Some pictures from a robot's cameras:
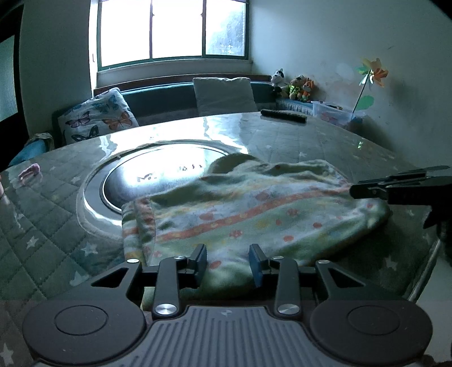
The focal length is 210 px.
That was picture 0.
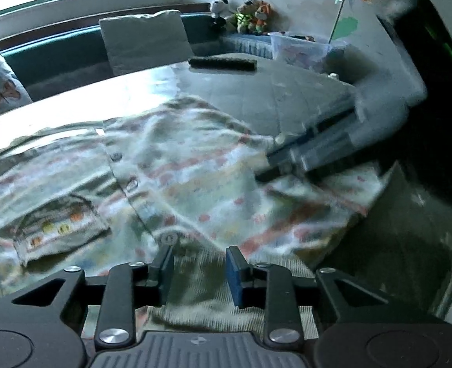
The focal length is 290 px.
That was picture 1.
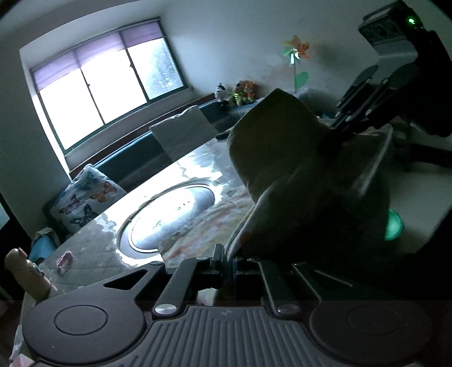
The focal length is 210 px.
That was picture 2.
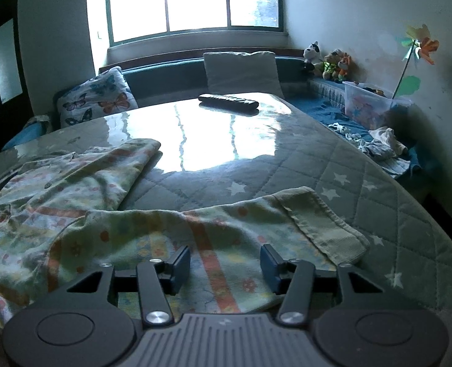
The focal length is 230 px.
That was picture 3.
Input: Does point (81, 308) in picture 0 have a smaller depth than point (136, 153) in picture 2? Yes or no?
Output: Yes
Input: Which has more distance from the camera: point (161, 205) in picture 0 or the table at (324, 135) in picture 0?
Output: table at (324, 135) in picture 0
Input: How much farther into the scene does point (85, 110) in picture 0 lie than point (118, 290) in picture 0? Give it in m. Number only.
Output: 1.214
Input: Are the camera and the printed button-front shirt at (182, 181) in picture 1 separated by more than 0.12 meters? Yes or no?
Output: Yes
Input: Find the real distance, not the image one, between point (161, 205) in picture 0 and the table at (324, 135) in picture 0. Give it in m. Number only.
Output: 0.502
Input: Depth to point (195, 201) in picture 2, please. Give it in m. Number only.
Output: 0.489
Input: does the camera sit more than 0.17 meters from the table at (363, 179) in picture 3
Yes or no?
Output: Yes
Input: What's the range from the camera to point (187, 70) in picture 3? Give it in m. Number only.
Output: 1.704
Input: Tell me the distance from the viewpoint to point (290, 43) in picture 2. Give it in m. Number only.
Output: 1.343
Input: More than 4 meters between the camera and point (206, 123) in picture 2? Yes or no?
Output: No
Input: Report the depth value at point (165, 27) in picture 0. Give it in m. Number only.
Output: 1.955
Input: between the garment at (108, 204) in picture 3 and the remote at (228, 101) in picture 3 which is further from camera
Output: remote
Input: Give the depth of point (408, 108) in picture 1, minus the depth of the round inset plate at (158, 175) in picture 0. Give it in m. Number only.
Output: -0.187
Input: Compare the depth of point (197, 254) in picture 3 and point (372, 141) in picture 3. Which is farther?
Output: point (372, 141) in picture 3
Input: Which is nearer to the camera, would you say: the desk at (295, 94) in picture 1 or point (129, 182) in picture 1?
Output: point (129, 182) in picture 1
